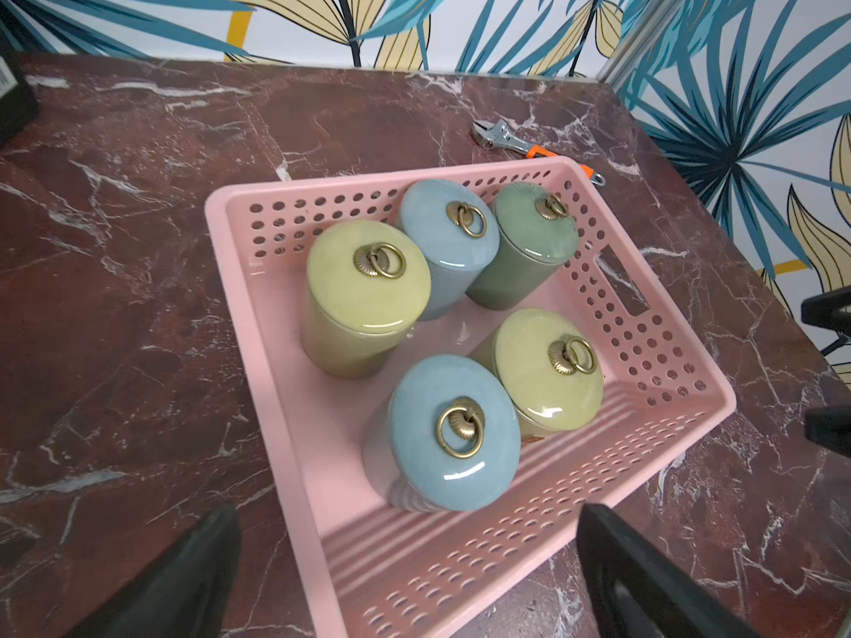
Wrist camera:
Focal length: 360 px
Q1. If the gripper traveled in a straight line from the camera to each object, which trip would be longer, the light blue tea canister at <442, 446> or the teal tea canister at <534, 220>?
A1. the teal tea canister

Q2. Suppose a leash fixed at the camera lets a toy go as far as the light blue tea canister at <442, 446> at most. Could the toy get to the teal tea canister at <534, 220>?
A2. no

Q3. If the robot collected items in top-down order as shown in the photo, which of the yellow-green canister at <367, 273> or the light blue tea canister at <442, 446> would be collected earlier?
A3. the yellow-green canister

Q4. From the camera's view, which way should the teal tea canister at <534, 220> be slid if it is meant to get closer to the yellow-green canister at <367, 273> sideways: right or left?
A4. left

